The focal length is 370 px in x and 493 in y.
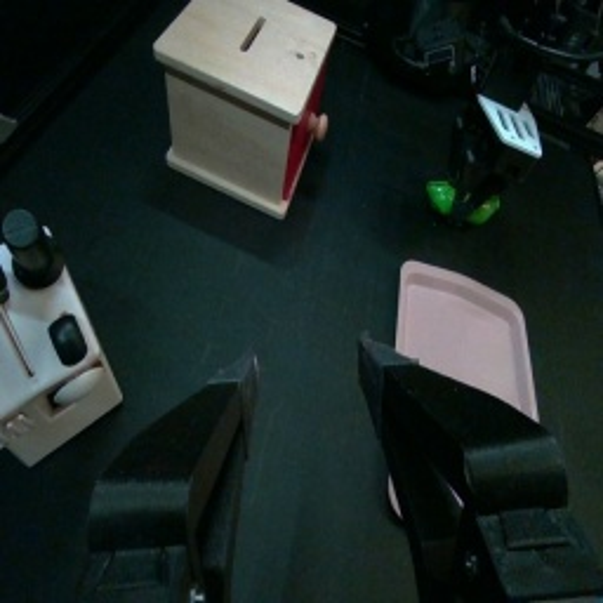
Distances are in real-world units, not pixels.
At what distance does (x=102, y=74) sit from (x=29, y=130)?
11.2cm

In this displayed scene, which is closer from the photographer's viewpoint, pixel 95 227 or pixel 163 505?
pixel 163 505

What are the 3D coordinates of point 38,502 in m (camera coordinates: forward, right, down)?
(0.269, -0.194, 0.110)

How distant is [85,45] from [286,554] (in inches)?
19.73

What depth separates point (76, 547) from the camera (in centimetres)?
26.2

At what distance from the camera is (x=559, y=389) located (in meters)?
0.399

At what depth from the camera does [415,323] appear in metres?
0.398

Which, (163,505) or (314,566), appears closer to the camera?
(163,505)

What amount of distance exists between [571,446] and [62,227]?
0.540m

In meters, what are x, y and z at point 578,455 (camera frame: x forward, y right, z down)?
(0.370, 0.279, 0.115)

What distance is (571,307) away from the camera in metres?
0.453

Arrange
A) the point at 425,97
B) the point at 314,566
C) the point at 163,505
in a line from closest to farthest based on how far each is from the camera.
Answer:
the point at 163,505 → the point at 314,566 → the point at 425,97

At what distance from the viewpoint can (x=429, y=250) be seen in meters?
0.446

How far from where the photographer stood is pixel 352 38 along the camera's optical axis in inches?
23.69

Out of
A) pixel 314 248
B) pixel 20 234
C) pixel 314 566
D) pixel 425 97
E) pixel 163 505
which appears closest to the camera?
pixel 163 505

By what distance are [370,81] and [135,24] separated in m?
0.348

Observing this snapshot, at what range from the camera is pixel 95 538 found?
69 mm

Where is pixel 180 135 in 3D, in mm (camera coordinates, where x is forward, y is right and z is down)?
(398, -133, -137)

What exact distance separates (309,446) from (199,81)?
10.81 inches

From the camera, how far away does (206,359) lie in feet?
1.109

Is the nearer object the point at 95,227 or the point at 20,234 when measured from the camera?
the point at 20,234

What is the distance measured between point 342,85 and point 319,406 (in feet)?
1.249

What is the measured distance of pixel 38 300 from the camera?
19.9 cm
